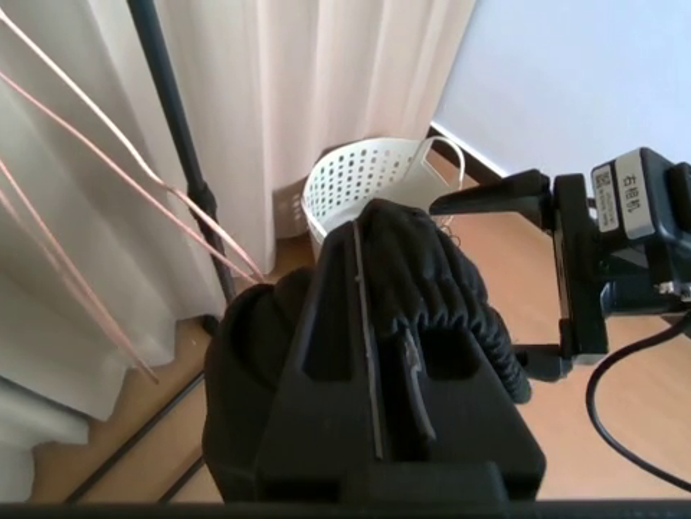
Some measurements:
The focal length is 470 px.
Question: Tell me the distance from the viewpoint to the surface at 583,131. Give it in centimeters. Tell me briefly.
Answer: Around 132.2 cm.

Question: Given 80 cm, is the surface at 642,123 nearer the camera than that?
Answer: no

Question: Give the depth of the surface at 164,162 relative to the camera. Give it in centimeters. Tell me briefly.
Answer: Somewhere near 76.9 cm.

